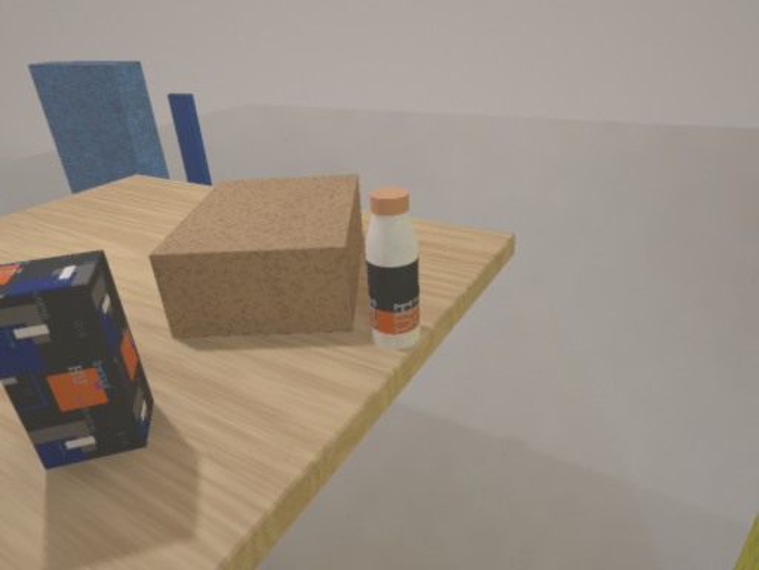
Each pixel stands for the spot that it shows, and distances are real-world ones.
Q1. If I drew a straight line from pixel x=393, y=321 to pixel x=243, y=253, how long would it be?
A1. 14cm.

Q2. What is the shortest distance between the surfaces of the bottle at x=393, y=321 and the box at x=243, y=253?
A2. 2cm.

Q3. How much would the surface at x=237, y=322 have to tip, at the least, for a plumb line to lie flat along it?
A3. 0°.

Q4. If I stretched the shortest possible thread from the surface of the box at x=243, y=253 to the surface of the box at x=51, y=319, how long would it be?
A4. 9cm.

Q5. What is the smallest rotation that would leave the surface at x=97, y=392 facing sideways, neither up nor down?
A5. 0°.

